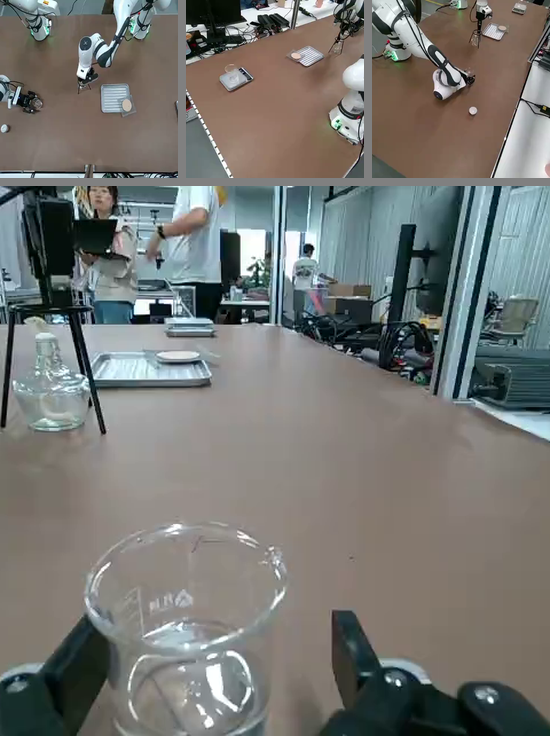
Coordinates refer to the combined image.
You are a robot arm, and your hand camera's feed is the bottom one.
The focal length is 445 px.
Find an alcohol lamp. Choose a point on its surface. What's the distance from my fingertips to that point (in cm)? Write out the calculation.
Where the fingertips would meet: pixel (223, 618), depth ≈ 15.6 cm
Alcohol lamp: pixel (51, 391), depth ≈ 45.6 cm
Forward = object depth - fingertip depth = 45.6 - 15.6 = 30.0 cm
Right of the fingertips ≈ -19.4 cm
Down from the fingertips ≈ -12.8 cm
Distance = √(forward² + right² + down²) = √(30.0² + (-19.4)² + (-12.8)²) = 37.9 cm
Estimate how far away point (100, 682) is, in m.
0.133
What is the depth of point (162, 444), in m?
0.444
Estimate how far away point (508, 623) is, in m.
0.219
